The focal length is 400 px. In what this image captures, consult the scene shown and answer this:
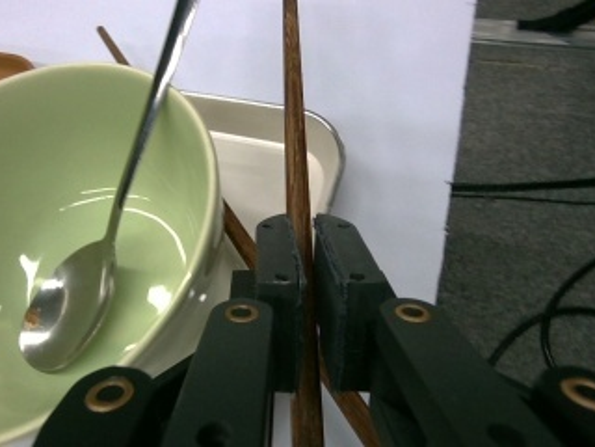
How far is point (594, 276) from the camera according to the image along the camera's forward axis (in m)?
0.79

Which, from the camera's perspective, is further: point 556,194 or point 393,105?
point 556,194

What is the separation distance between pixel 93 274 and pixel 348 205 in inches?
4.12

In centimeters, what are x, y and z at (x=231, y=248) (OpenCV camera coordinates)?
(-2.8, 1.1, 16.8)

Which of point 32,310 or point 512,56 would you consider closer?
point 32,310

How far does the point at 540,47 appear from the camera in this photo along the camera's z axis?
1.07 meters

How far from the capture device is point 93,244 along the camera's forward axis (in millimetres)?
140

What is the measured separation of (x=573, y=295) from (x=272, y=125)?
0.80m

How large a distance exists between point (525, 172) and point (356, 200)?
86.8 centimetres

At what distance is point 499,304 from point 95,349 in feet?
2.57

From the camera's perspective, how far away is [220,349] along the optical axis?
61 millimetres

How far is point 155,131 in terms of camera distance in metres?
0.14

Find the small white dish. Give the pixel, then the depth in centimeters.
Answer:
[274, 159], 18.9 centimeters

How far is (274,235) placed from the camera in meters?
0.10

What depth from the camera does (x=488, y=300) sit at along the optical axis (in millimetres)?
778

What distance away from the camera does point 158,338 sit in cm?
8.9

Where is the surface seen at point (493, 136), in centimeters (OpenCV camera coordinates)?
(44.5, -19.8, 95.5)

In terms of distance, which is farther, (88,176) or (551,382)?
(88,176)
